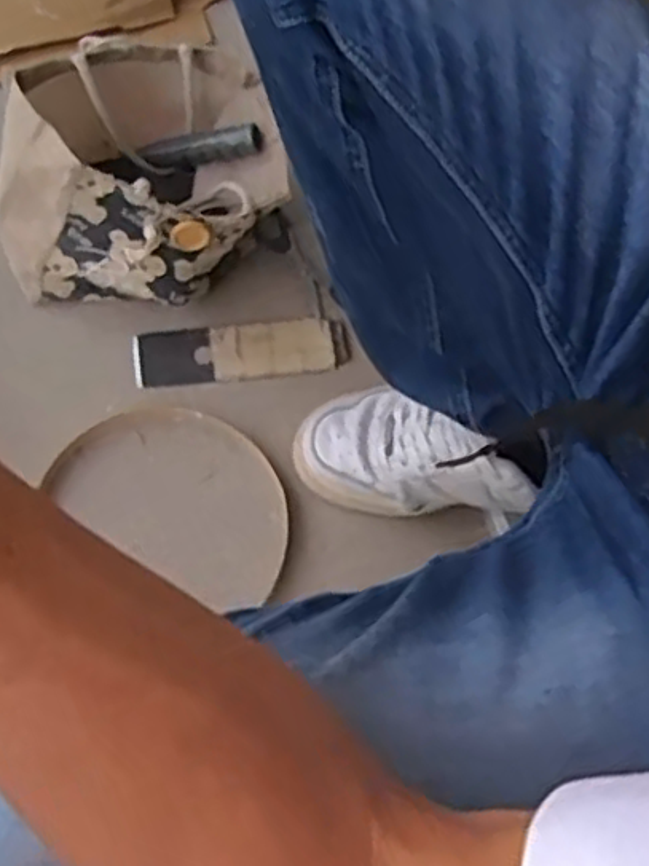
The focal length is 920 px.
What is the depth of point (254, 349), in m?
0.77
